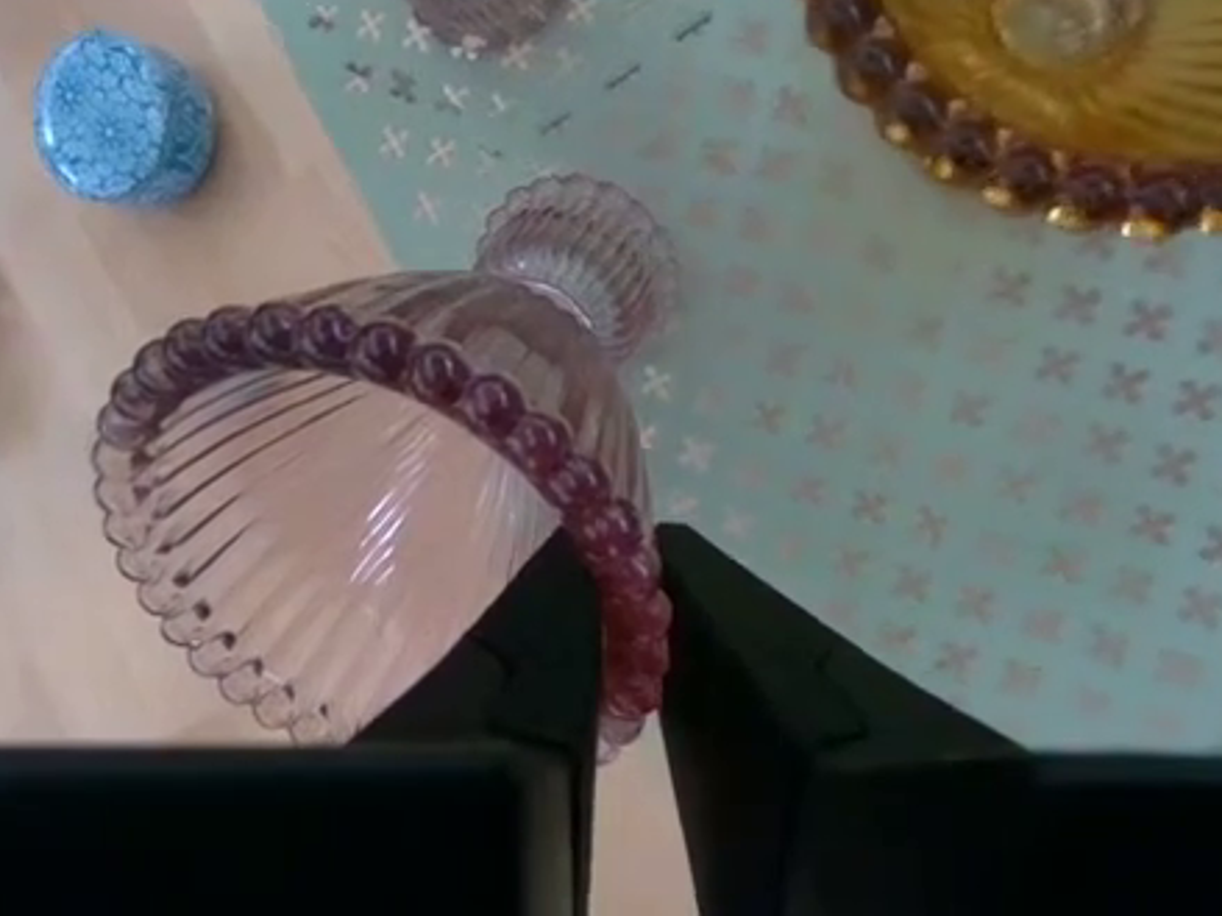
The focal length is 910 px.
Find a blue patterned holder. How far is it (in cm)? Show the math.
Pixel: (126, 118)
Opposite edges: (37, 118), (212, 118)
Size in pixels = 212 - 37 = 175 px
Actual size ≈ 6.2 cm
Distance = focal length * actual size / size in pixels = 910 * 6.2 / 175 = 32.2 cm
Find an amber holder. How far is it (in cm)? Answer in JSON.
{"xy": [1098, 193], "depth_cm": 7.8}
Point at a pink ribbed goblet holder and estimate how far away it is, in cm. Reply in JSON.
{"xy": [363, 432], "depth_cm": 13.4}
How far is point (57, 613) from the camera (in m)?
0.401
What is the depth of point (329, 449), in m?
0.132
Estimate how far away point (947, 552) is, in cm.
16.4
